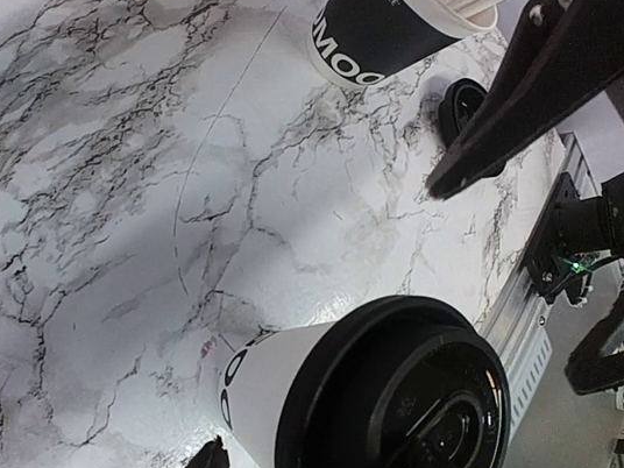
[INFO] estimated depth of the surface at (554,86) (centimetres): 7
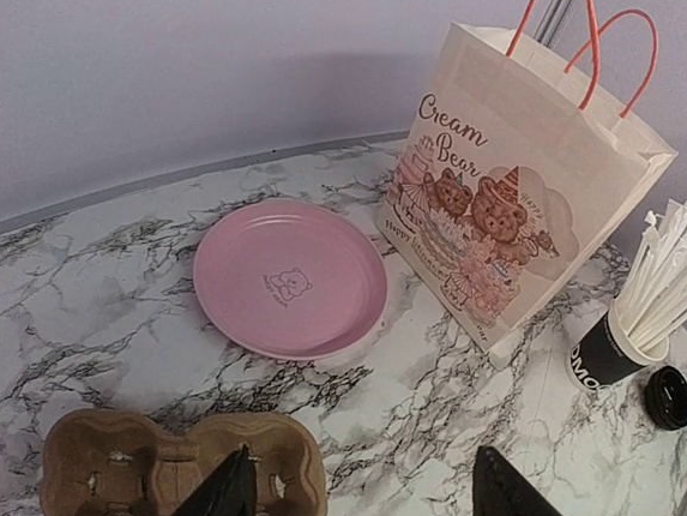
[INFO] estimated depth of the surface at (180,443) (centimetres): 26
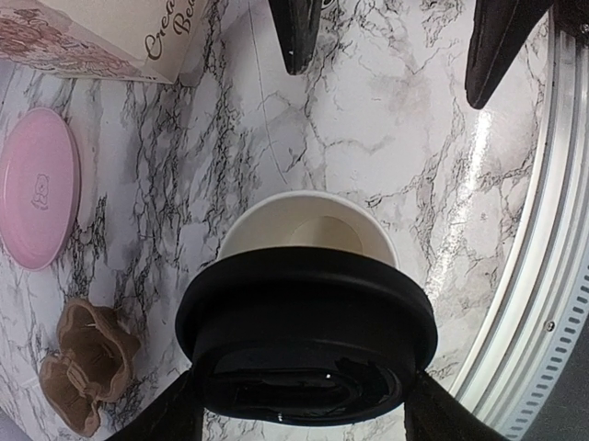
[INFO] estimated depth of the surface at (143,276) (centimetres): 28
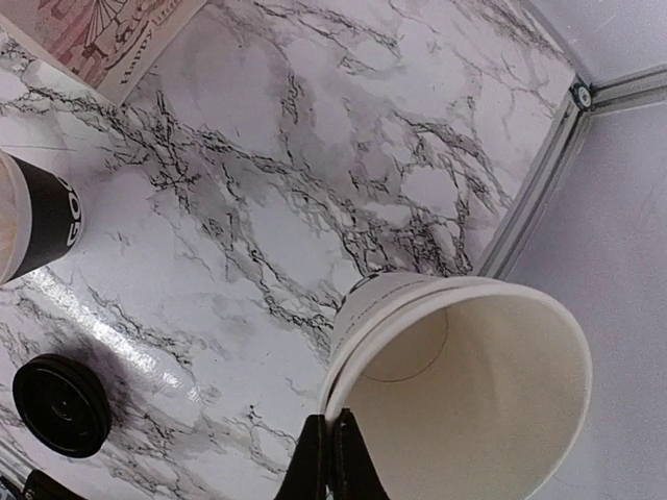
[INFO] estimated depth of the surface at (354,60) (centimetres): 27
